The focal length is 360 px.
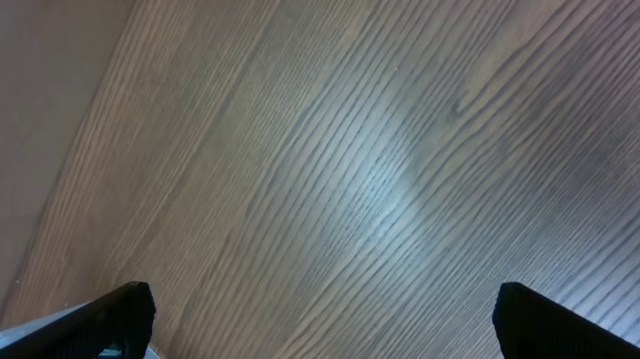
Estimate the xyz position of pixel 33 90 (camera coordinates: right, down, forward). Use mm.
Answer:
(-314, -98, 387)

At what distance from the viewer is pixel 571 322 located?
69 mm

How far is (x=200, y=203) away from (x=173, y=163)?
5.8 cm

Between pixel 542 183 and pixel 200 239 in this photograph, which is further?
pixel 200 239

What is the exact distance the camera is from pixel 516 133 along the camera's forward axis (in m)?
0.308

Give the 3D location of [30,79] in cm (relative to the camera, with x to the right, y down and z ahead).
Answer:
(-30.9, -10.7, 37.7)

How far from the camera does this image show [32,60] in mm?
367

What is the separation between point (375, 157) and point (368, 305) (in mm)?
149

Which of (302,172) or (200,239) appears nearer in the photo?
(302,172)

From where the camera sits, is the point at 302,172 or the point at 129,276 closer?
the point at 302,172

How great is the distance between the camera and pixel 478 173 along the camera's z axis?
32.1 cm

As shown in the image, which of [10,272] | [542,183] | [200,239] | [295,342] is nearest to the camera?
[542,183]

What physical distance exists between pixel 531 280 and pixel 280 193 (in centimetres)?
24.9

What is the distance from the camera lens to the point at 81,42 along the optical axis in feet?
1.308

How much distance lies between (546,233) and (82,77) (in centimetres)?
52.3

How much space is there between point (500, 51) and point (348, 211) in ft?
0.650

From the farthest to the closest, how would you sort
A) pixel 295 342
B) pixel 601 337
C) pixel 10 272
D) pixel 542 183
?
pixel 10 272
pixel 295 342
pixel 542 183
pixel 601 337

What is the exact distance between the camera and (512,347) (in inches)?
3.43

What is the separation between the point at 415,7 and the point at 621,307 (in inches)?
12.19

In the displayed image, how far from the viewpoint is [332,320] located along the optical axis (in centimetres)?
37.9

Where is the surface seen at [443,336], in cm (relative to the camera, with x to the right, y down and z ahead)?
(11.7, 14.9, 34.5)

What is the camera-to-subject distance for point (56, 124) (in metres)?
0.437

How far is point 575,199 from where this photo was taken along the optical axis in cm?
29.9
